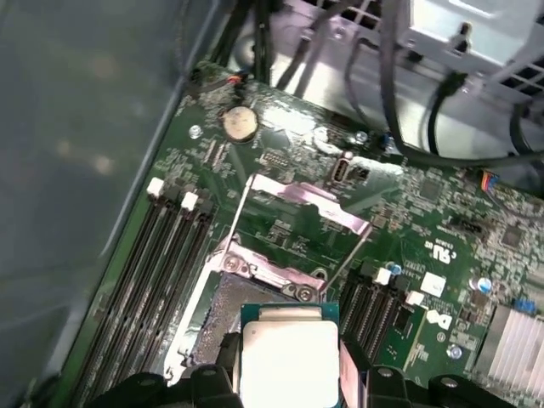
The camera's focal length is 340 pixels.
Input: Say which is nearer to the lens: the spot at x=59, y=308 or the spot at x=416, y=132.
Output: the spot at x=59, y=308
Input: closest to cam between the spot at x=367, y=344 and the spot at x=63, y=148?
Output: the spot at x=63, y=148
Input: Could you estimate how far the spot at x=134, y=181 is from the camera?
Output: ~19.7 centimetres
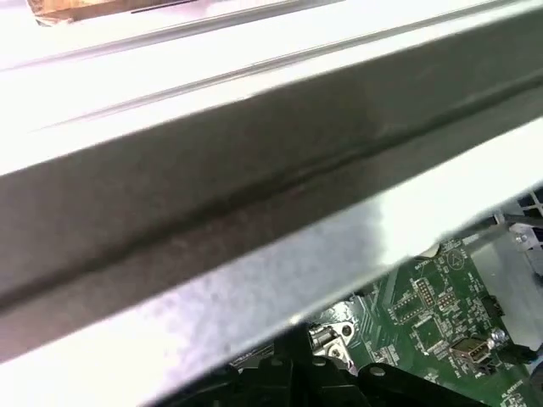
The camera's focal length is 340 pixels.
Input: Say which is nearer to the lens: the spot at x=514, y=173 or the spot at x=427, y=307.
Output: the spot at x=514, y=173
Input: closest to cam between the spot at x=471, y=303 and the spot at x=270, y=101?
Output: the spot at x=270, y=101
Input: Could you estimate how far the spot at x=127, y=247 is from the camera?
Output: ~2.4 centimetres
